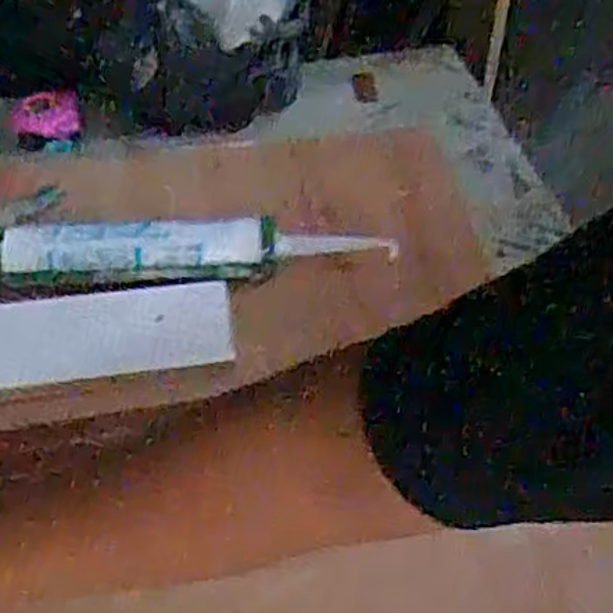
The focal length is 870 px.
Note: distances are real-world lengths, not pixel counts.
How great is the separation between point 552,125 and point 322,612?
1.794 feet

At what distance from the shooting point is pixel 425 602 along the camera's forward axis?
550 mm

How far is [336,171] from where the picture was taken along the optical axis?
919 millimetres

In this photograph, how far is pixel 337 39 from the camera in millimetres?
929

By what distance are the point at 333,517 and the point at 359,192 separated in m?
0.482

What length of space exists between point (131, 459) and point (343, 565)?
5.86 inches

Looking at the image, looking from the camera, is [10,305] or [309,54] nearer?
[10,305]

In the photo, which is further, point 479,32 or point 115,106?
point 479,32

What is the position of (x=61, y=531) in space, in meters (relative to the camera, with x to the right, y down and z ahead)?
(-0.151, 0.139, 0.541)

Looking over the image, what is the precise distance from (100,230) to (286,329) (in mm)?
172

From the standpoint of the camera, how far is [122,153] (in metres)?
0.863

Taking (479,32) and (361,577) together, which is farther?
(479,32)

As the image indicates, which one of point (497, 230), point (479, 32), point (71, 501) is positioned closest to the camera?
point (71, 501)

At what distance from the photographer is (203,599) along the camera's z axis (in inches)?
21.39

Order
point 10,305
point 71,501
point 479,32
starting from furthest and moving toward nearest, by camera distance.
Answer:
point 479,32, point 10,305, point 71,501

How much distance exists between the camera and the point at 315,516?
1.817 ft

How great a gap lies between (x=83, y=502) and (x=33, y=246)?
0.236 meters

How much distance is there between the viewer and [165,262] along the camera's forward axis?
690 mm

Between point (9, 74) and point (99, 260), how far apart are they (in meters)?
0.285

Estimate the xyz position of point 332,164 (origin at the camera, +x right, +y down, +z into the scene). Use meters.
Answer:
(0.027, -0.150, 0.909)

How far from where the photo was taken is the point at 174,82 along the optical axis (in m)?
0.840

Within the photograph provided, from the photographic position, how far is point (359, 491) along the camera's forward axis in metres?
0.551

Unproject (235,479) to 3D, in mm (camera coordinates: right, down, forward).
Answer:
(-45, 108, 551)
